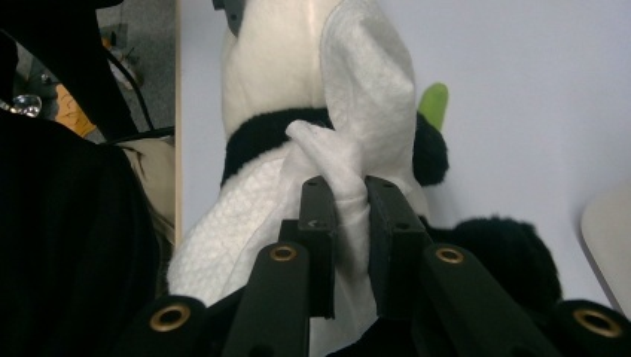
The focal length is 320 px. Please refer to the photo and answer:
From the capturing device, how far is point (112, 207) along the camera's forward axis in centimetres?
32.9

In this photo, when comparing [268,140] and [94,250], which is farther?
[94,250]

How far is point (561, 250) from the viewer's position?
239mm

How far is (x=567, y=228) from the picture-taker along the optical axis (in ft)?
0.81

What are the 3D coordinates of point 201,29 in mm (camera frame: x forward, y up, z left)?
(352, 164, 124)

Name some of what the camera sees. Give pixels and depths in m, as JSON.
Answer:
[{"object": "panda", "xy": [268, 82], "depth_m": 0.157}, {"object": "wipe", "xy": [346, 194], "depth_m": 0.097}]

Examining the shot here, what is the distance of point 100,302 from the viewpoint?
29.5 centimetres

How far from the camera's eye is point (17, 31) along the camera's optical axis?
0.36 m

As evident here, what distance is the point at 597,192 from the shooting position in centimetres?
25.7

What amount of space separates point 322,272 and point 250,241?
0.138 feet

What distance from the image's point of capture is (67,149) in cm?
33.8

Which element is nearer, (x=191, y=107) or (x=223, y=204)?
(x=223, y=204)

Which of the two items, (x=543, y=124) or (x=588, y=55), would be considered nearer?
(x=543, y=124)

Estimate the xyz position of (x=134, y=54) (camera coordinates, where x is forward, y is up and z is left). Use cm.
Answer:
(124.8, 48.3, 70.2)

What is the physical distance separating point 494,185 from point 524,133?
0.06 metres

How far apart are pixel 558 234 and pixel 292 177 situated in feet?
0.76

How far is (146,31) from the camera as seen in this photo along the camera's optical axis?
1298 millimetres

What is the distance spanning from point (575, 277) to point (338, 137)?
22.9 cm
